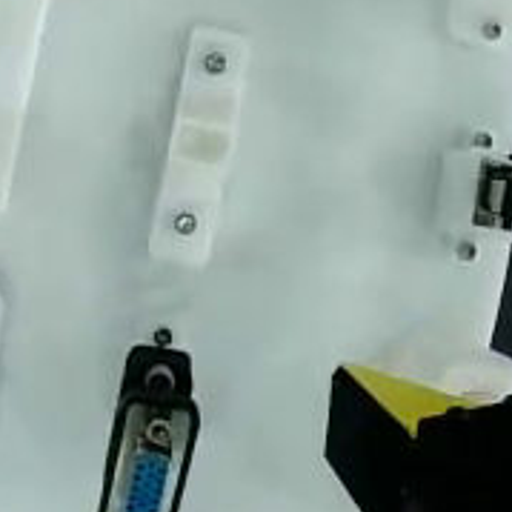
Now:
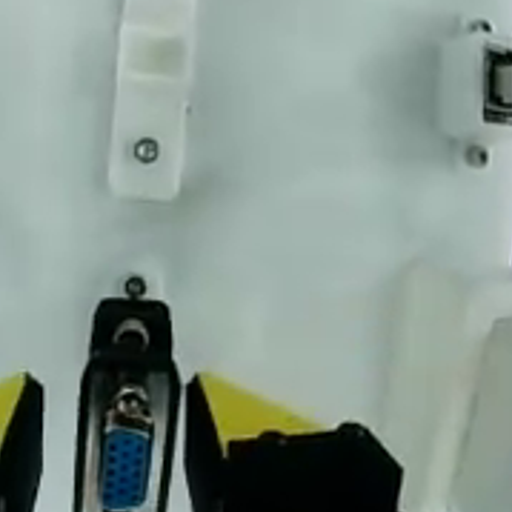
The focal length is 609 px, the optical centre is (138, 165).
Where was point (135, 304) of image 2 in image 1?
[163, 352]
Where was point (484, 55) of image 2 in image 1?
[481, 168]
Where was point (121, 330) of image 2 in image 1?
[152, 373]
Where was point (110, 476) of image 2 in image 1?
[133, 491]
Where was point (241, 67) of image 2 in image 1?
[272, 158]
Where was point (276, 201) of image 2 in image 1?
[289, 276]
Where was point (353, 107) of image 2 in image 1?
[363, 200]
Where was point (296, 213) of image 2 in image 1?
[305, 287]
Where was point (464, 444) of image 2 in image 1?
hidden
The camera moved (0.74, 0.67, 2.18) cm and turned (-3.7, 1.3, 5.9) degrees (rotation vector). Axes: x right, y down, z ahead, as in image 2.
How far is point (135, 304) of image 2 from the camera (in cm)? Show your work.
Match in image 1: (163, 352)
Lens distortion: too large to triangulate
Depth ≈ 11.4 cm
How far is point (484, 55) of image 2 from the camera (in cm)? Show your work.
Match in image 1: (481, 168)
Lens distortion: too large to triangulate
Depth ≈ 11.1 cm
